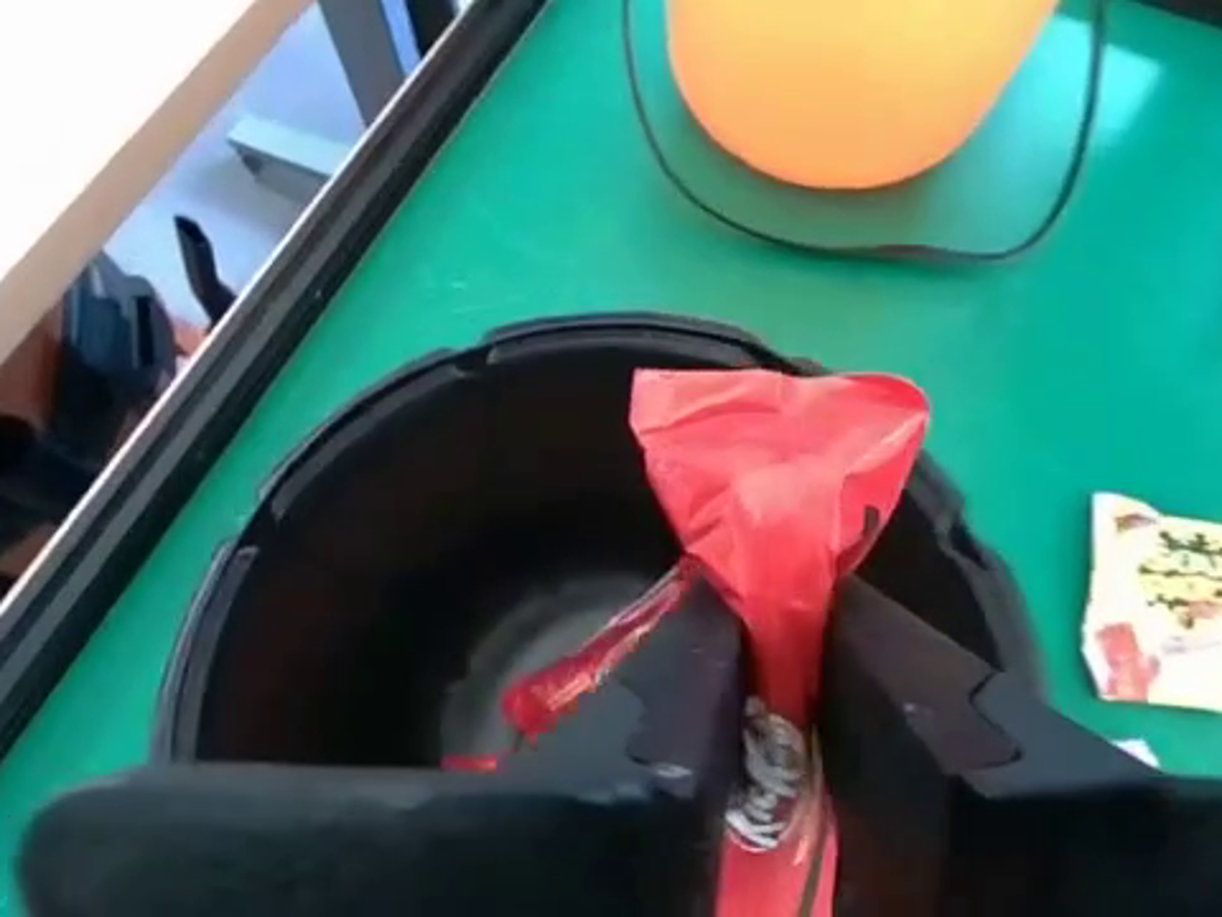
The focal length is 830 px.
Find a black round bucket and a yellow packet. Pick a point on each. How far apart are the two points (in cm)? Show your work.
Black round bucket: at (451, 538), depth ≈ 24.2 cm
Yellow packet: at (1182, 648), depth ≈ 29.1 cm
Gap across the image ≈ 25.0 cm
Depth gap = 29.1 − 24.2 = 4.9 cm
Straight-line distance = √(gap across the image² + depth gap²) = √(25.0² + 4.9²) = 25.5 cm
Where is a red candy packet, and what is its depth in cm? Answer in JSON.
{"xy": [780, 454], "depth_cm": 9.5}
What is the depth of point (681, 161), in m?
0.381
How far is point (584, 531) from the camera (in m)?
0.274
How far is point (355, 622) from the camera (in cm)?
22.1
